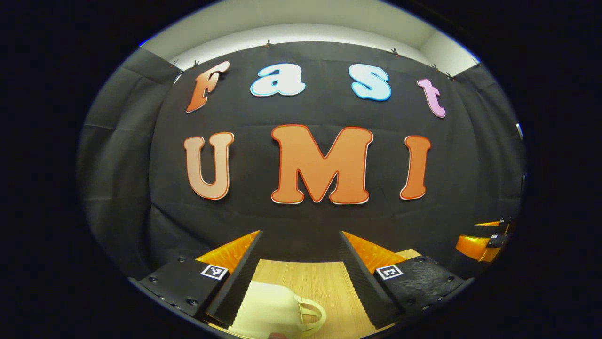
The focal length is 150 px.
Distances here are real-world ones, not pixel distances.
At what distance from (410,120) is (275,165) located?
2.112 ft

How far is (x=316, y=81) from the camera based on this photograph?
0.526 metres

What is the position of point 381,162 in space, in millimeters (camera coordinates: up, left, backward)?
(46, -318, -523)

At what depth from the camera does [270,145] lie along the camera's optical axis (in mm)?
552

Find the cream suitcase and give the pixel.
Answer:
(275, 315)

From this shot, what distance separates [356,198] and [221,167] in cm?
55.6

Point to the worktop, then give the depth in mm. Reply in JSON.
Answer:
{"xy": [324, 282], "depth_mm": 473}

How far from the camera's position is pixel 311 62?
52.1cm

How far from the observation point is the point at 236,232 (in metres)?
0.580

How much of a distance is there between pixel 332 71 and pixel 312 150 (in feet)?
1.432

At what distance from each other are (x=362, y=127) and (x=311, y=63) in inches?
16.64

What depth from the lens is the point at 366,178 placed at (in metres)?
0.532

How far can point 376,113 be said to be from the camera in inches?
20.37

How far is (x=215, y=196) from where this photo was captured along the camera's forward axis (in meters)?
0.563

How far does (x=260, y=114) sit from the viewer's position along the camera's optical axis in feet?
1.796

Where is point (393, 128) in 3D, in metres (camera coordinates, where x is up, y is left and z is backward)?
(0.211, -0.394, -0.519)
